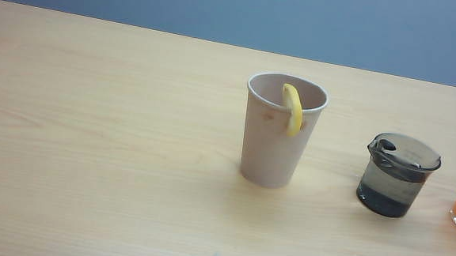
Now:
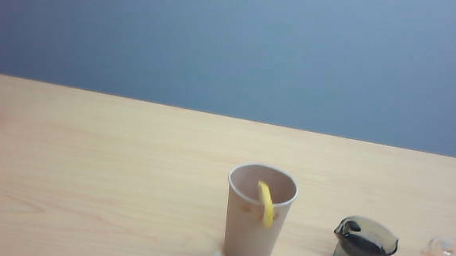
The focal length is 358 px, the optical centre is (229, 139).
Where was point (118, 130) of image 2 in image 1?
[121, 55]
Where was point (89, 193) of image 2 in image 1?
[90, 112]
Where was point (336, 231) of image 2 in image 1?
[369, 147]
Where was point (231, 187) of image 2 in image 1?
[251, 93]
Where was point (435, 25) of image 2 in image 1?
out of view
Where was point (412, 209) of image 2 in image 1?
[444, 138]
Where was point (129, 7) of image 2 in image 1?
out of view
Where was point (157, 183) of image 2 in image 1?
[165, 105]
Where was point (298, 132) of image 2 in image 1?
[317, 63]
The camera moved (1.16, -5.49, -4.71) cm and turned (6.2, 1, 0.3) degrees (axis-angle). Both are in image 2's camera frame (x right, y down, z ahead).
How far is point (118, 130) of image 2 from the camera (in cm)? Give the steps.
Same point in image 1: (121, 55)
Lens distortion: small
Without the rotation = (121, 55) rotated by (-6.2, -1, -0.3) degrees = (116, 95)
Disparity in y = 95 - 130 = -35 px
Pixels from centre = 95 - 139 = -44 px
Depth = (focal length * move down - pixels from centre * move ahead) / disparity = (358 * (-5.49) - (-44) * (-4.71)) / (-35) = (-1965.42 - 207.24) / (-35) = -2172.66 / (-35) = 62.1 cm
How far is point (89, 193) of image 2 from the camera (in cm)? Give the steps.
Same point in image 1: (90, 112)
Lens distortion: small
Without the rotation = (90, 112) rotated by (-6.2, -1, -0.3) degrees = (83, 151)
Disparity in y = 151 - 193 = -42 px
Pixels from centre = 151 - 139 = 12 px
Depth = (focal length * move down - pixels from centre * move ahead) / disparity = (358 * (-5.49) - 12 * (-4.71)) / (-42) = (-1965.42 - (-56.52)) / (-42) = -1908.9 / (-42) = 45.5 cm
